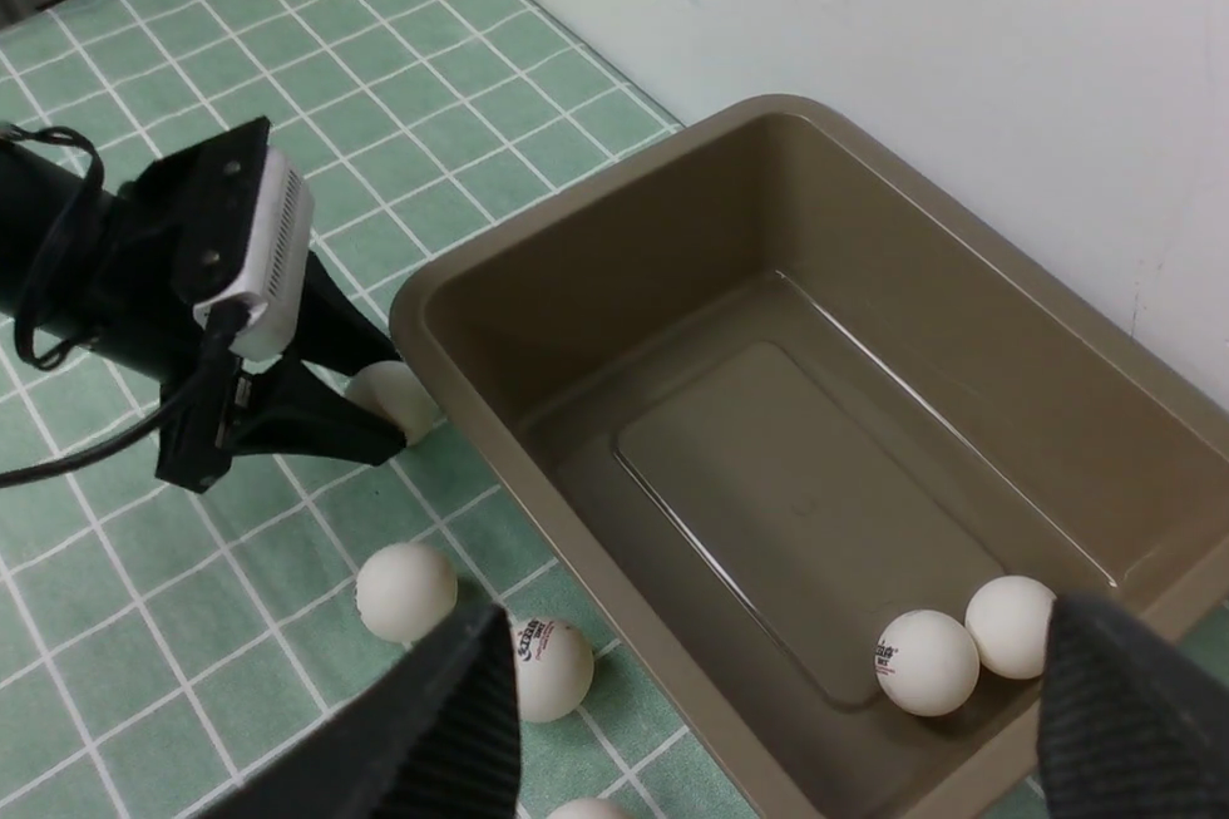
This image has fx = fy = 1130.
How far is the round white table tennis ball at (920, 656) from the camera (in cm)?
41.2
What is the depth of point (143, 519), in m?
0.50
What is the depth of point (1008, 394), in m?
0.50
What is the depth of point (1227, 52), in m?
0.36
